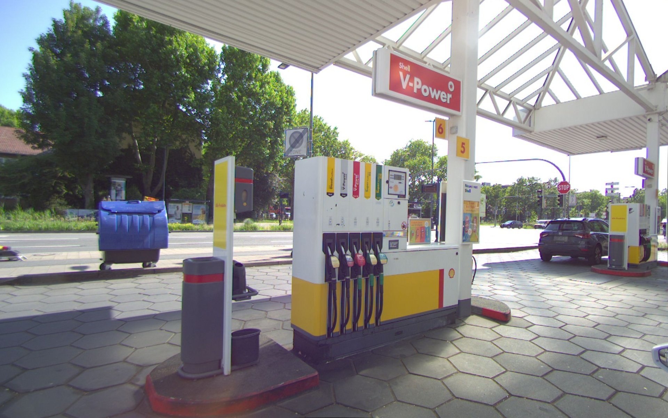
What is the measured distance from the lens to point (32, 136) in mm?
29785

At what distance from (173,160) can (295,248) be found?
4580 cm

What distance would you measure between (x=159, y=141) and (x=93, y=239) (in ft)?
104

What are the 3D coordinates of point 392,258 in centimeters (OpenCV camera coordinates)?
(64, 52, 389)

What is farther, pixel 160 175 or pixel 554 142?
pixel 160 175

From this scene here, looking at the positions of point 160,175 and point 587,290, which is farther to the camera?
point 160,175

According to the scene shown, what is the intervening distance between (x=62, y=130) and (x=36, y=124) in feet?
19.8

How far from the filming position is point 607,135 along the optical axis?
49.9ft

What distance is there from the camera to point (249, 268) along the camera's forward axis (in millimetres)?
8057

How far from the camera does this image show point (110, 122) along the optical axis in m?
31.0

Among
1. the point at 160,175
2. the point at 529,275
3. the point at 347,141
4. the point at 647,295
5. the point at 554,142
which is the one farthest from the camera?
the point at 347,141

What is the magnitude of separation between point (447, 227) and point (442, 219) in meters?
0.16

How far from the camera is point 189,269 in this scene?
7724 mm

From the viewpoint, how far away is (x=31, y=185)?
34.3 metres

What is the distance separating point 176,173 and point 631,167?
4464 cm

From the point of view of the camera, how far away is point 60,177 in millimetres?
34851

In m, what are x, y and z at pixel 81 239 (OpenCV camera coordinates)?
(-11.37, 1.20, 15.29)

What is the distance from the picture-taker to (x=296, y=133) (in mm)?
12444

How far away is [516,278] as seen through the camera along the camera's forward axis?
7.84m

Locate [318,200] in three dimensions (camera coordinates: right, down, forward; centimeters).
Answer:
(-17, -10, 330)

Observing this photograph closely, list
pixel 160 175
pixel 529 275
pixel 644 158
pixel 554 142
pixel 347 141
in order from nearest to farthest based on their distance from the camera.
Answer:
pixel 529 275, pixel 644 158, pixel 554 142, pixel 160 175, pixel 347 141

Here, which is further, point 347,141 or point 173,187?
point 347,141

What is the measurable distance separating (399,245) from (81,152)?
37.0 meters
